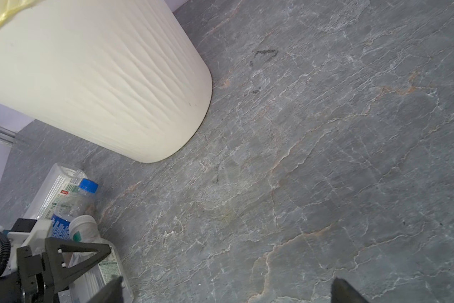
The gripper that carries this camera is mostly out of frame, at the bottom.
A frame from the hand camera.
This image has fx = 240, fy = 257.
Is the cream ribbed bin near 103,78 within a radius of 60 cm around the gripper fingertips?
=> Yep
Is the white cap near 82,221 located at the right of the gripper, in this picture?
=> Nope
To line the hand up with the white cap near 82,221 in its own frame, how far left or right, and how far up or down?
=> Left 0.23 m, down 0.18 m
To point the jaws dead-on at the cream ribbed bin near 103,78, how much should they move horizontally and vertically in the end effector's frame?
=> Left 0.14 m, up 0.04 m
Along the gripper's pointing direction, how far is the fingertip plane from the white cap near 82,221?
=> Approximately 0.25 m
